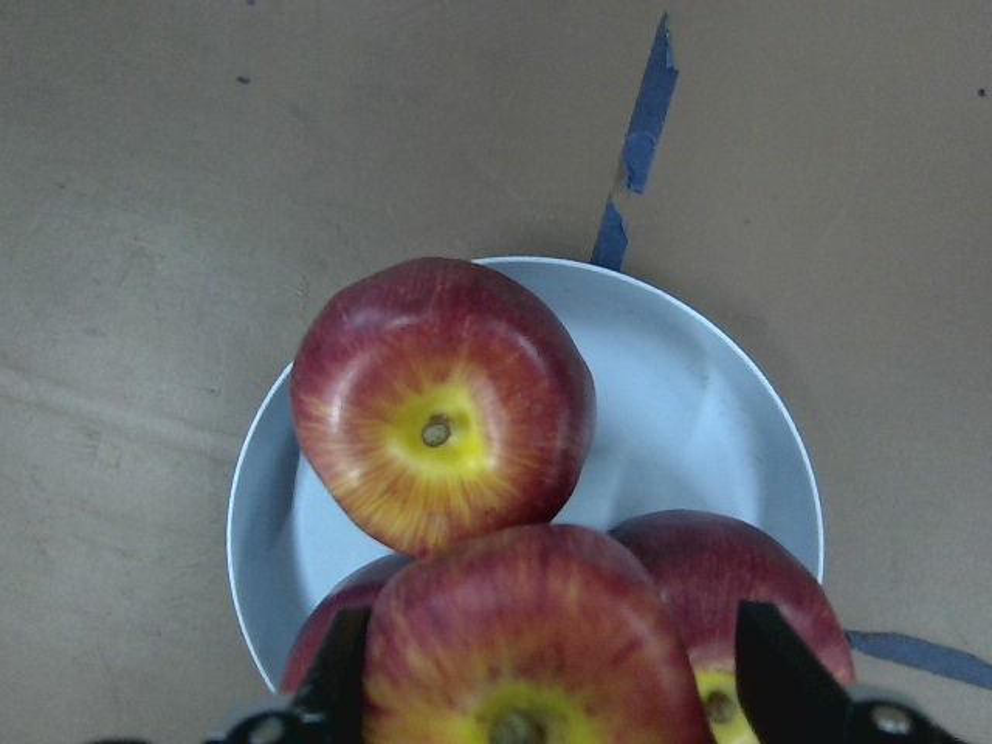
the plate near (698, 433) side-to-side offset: Right: 2.0 inches.
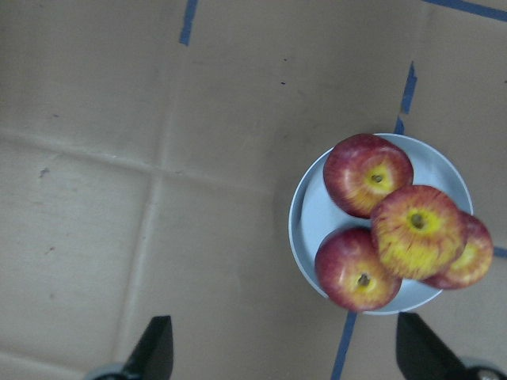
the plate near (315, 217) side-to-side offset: Right: 1.9 inches.
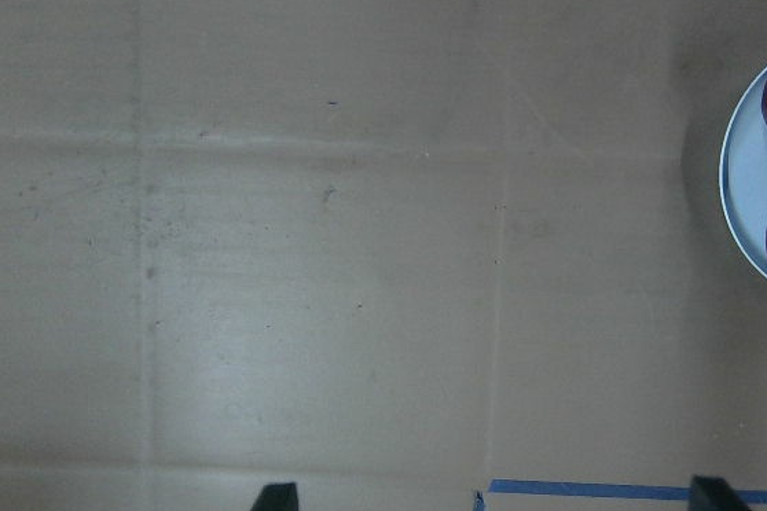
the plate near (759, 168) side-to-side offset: Right: 7.9 inches.
